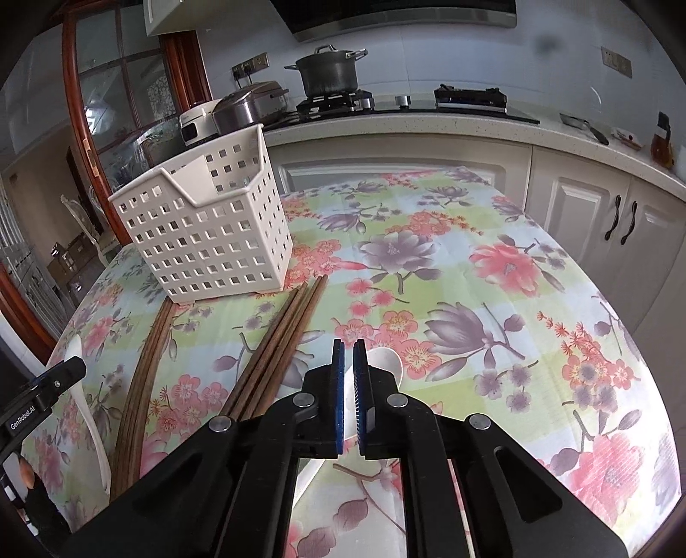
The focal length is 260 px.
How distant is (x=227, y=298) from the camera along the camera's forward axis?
26.0cm

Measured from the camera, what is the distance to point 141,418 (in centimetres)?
15.3

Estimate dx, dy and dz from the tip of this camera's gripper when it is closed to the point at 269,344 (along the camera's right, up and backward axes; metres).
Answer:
(-0.060, -0.011, -0.069)

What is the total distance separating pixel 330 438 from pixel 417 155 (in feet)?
2.021

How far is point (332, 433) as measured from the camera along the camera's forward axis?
67 millimetres

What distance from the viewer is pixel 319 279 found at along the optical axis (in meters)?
0.250

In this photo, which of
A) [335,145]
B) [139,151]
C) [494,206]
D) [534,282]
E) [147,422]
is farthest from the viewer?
[139,151]

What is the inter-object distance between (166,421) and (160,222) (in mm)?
170

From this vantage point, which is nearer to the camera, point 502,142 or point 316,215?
point 316,215

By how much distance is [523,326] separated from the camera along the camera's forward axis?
0.174 meters

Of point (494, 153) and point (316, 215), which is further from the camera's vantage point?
point (494, 153)

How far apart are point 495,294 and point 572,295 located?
3.41 inches

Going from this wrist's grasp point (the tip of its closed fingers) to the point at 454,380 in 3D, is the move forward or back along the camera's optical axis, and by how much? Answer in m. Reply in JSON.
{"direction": "forward", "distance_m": 0.027}

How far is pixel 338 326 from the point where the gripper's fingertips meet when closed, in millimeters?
81

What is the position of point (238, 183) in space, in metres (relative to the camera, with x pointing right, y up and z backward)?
(-0.112, 0.106, -0.249)

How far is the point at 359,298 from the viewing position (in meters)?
0.228

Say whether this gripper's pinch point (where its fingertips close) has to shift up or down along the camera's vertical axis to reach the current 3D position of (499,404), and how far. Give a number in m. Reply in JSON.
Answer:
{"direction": "down", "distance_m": 0.041}

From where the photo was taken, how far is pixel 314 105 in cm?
74.1

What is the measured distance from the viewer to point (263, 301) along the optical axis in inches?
9.67

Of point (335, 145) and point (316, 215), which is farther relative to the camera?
point (335, 145)

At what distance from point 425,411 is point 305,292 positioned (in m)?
0.186

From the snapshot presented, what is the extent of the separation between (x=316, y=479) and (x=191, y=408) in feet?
0.372

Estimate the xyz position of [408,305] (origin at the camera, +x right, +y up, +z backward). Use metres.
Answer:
(0.052, -0.018, -0.213)

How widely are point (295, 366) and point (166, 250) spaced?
16.5 centimetres

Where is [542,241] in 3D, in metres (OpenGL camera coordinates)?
(0.234, 0.050, -0.246)

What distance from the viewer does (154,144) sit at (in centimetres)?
108.2

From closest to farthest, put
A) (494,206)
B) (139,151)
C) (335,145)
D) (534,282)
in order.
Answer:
1. (534,282)
2. (494,206)
3. (335,145)
4. (139,151)
